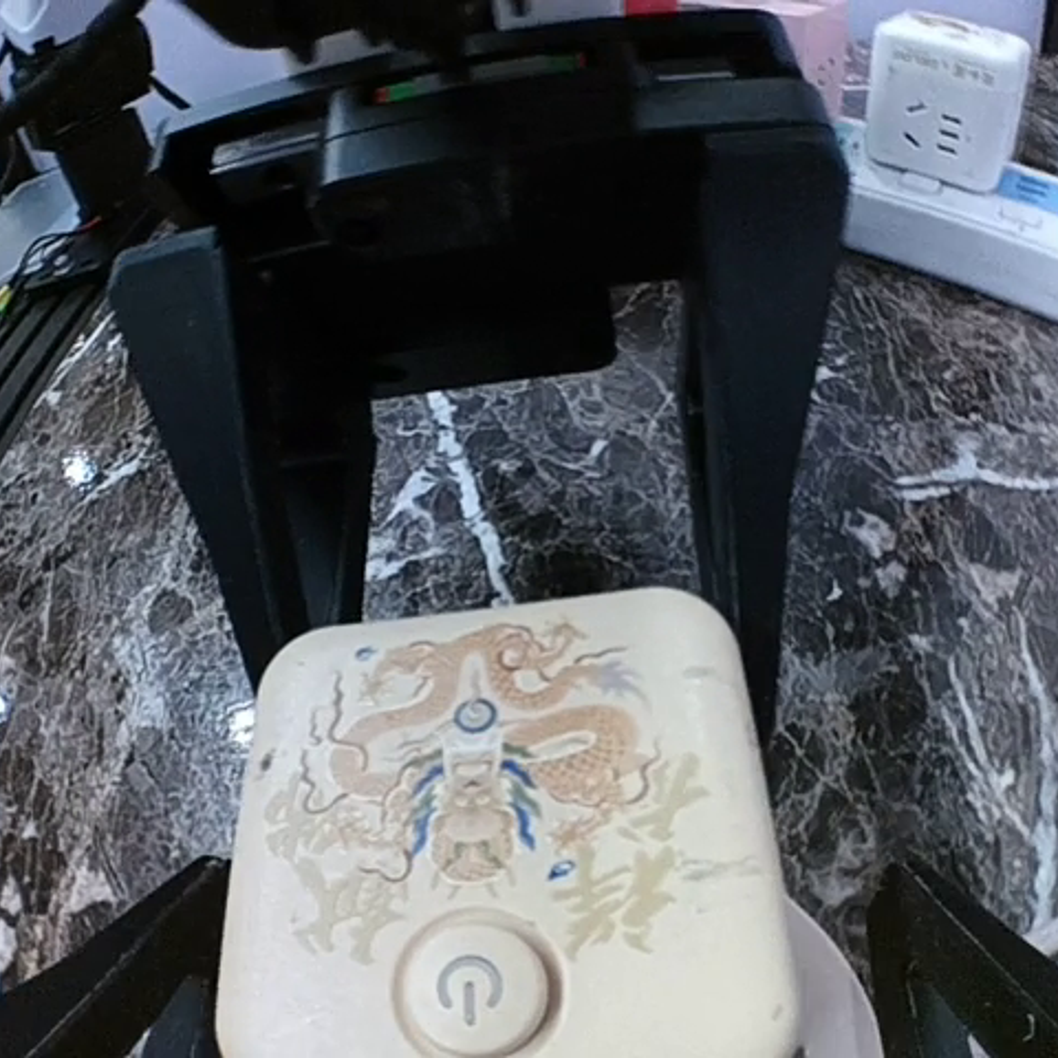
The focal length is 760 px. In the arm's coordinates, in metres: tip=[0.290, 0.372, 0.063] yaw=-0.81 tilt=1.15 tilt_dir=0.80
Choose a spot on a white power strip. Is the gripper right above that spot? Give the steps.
White power strip: at (1017, 243)
Where the gripper would land: (561, 914)
Error right in the picture ≈ 0.165 m
Error up in the picture ≈ 0.203 m
Picture right, in the arm's axes = (cos(yaw), sin(yaw)) = (cos(-0.81), sin(-0.81)) = (0.689, -0.724)
Picture up, in the arm's axes = (-sin(yaw), cos(yaw)) = (0.724, 0.689)
Move = error right * picture right + error up * picture up = 0.165 * (0.689, -0.724) + 0.203 * (0.724, 0.689) = (0.261, 0.020) m
Goal = tip + move = (0.290, 0.372) + (0.261, 0.020) = (0.551, 0.392) m
Distance to move = sqrt(0.261^2 + 0.020^2) = 0.262 m
Lined up (within 0.02 m)? 0.262 >= 0.02, so no
